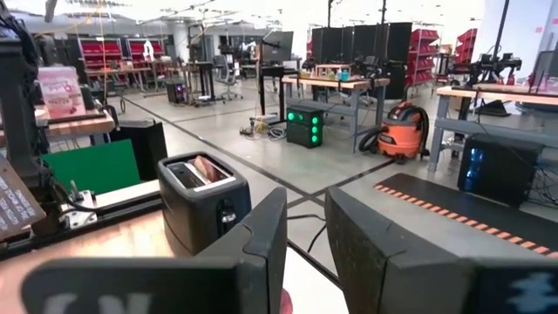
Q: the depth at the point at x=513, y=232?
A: 1.900 m
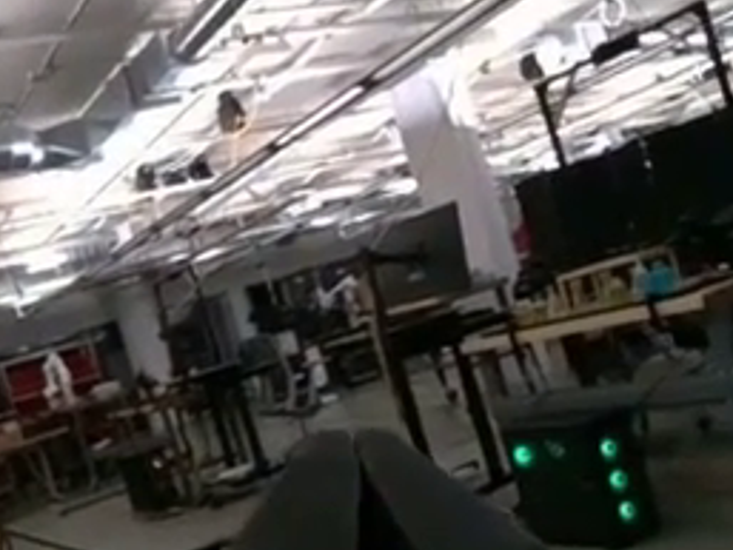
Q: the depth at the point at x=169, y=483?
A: 5.403 m
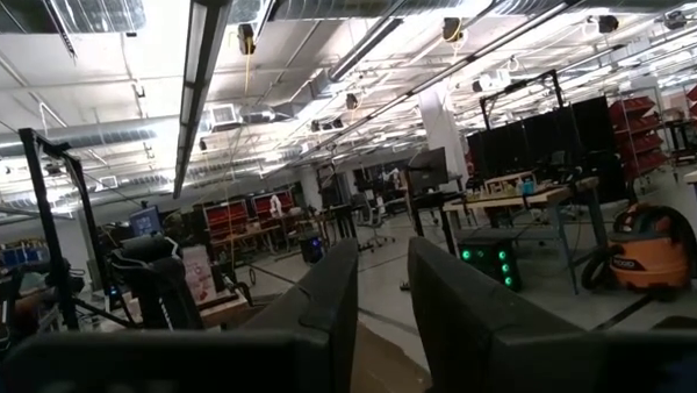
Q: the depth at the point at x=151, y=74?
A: 4.012 m
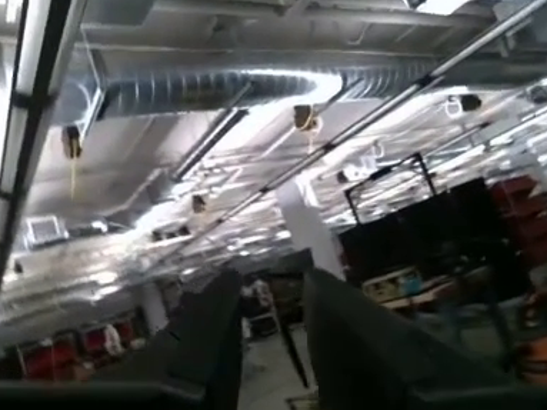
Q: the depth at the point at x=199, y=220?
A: 5.802 m
